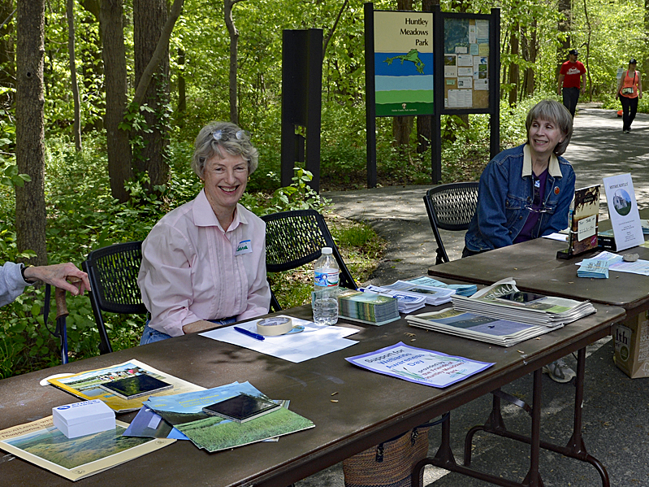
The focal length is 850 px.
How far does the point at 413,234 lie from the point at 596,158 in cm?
758

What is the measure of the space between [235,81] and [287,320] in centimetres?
485

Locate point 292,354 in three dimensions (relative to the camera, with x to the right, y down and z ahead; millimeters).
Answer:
(-93, 332, 2578)

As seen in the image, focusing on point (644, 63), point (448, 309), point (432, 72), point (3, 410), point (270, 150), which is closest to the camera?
point (3, 410)

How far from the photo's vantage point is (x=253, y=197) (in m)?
6.56

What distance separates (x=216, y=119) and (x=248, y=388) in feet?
76.1

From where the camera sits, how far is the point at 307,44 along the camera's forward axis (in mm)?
7260

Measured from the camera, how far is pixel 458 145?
1357 cm

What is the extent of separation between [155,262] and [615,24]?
42.3 meters

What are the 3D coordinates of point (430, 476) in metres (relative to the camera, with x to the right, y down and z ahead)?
(0.44, 0.97, 3.53)

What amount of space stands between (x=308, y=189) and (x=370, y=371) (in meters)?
4.04

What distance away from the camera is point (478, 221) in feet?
15.3

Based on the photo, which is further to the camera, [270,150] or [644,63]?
[644,63]

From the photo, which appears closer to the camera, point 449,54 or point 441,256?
point 441,256

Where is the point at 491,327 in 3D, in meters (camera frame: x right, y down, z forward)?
(0.54, 0.27, 2.73)

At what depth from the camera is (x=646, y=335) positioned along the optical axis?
442cm

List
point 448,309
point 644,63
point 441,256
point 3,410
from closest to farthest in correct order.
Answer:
point 3,410
point 448,309
point 441,256
point 644,63

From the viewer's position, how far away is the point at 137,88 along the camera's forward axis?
8.10 metres

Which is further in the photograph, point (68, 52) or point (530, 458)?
point (68, 52)

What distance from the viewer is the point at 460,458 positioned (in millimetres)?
3652

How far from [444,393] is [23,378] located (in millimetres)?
1158

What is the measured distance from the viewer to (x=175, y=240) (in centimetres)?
331

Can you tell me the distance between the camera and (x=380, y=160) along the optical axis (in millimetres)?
12074
